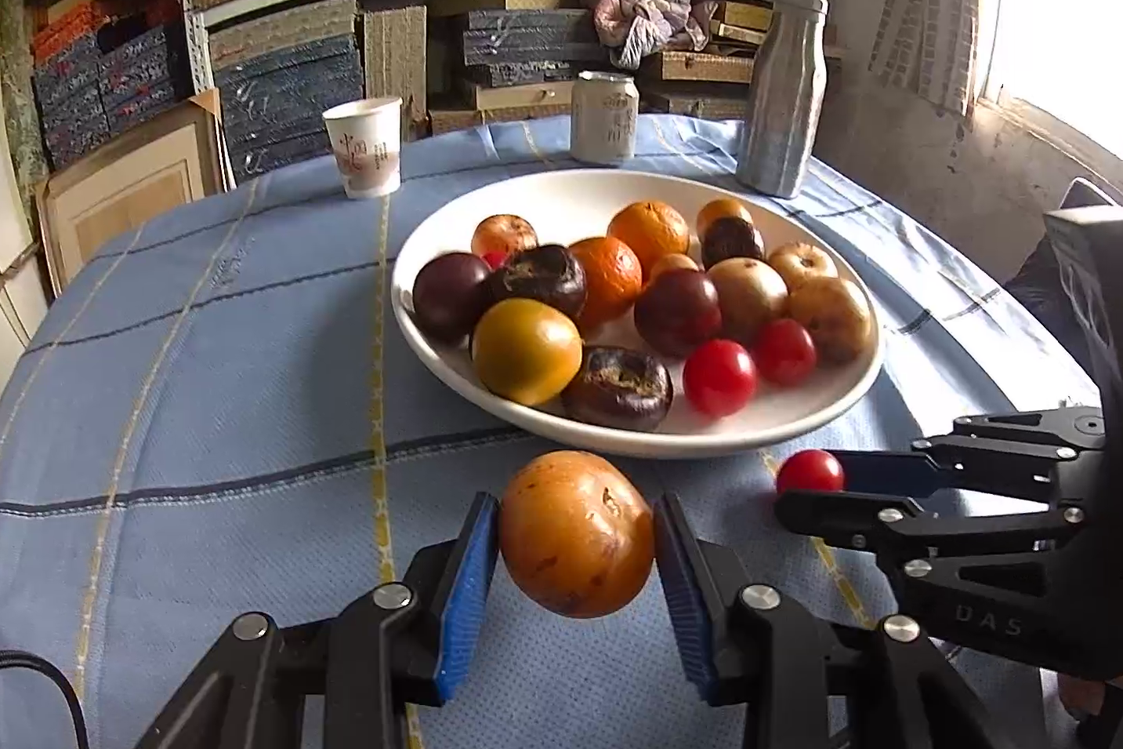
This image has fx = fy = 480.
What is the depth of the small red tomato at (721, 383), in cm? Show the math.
Real span ~ 3.0 cm
Edge pixels: (702, 344), (736, 412)
Apparent span = sqrt((736 - 702)**2 + (412 - 344)**2) = 76 px
Depth = focal length * real span / apparent span = 480 * 3.0 / 76 = 18.9 cm
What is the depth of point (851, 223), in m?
0.387
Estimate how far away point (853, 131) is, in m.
1.297
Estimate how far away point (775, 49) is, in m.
0.333
